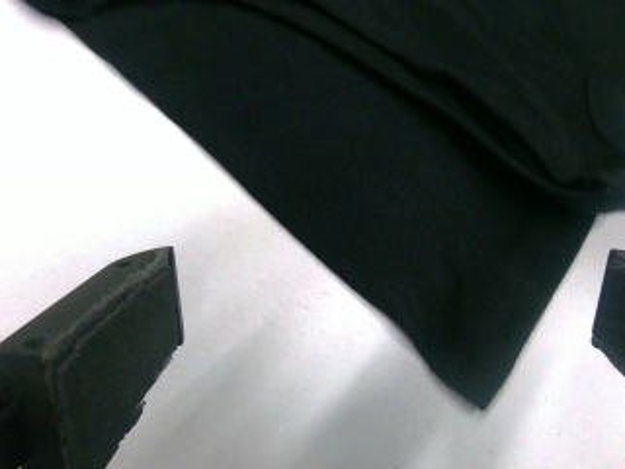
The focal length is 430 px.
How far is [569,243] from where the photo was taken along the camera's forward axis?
0.507 ft

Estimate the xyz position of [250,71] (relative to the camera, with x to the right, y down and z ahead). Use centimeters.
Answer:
(-2.5, -6.7, 17.7)

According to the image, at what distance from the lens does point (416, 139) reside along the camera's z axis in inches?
6.67

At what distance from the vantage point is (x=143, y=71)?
0.17 metres

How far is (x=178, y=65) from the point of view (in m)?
0.17

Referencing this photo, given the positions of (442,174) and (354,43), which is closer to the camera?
(442,174)

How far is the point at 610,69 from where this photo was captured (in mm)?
211

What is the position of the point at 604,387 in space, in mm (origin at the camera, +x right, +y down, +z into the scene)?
(96, 50, 130)

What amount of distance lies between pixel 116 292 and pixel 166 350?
0.02 m

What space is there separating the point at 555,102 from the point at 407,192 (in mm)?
101

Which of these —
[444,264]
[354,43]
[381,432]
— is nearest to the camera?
[381,432]

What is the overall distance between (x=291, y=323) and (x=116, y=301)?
0.07 m

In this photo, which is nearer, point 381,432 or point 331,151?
point 381,432

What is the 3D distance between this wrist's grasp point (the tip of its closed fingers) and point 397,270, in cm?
3.1

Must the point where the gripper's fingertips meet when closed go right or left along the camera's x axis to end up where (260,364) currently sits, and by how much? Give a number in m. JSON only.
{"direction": "left", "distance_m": 0.034}

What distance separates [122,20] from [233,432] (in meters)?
0.17

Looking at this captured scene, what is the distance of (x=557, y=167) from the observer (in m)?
0.16

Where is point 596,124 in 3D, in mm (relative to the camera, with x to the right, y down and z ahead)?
(135, -53, 190)

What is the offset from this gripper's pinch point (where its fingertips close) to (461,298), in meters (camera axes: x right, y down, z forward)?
(0.030, 0.014, 0.025)

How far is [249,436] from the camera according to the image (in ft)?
0.37

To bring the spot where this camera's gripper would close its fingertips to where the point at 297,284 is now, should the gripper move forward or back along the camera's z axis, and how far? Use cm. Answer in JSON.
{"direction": "forward", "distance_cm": 2.5}

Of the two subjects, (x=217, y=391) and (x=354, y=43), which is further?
(x=354, y=43)

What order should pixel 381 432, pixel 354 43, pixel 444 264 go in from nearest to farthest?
pixel 381 432 → pixel 444 264 → pixel 354 43

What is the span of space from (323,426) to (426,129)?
0.393ft

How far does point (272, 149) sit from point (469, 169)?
0.08 metres

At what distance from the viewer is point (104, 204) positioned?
0.470 ft

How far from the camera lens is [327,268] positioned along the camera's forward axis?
140 mm
